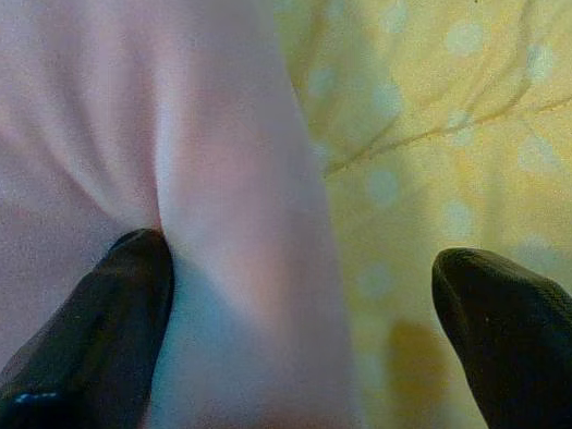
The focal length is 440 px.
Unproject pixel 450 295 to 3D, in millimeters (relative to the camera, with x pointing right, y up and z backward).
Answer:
(35, -17, -94)

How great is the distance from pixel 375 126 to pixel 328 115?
15 mm

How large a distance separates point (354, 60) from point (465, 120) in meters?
0.04

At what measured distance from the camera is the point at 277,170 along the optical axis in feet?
0.29

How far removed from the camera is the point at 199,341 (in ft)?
0.28

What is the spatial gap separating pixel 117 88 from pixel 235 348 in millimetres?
55

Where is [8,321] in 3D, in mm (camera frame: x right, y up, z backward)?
(-58, -23, -90)

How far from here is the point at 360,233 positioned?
13.6cm

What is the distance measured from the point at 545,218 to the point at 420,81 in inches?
2.16

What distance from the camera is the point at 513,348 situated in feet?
0.24

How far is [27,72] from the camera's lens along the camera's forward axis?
0.265 feet

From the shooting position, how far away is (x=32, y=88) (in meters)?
0.08

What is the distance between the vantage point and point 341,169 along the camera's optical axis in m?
0.14

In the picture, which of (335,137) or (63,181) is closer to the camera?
(63,181)

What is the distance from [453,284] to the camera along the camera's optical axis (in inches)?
3.66

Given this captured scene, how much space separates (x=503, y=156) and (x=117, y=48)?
0.368ft

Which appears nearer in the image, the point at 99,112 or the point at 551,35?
the point at 99,112

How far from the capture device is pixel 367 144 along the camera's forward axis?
139 millimetres

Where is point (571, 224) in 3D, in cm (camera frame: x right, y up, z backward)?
(8.1, -0.3, -12.7)

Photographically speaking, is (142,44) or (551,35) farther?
(551,35)
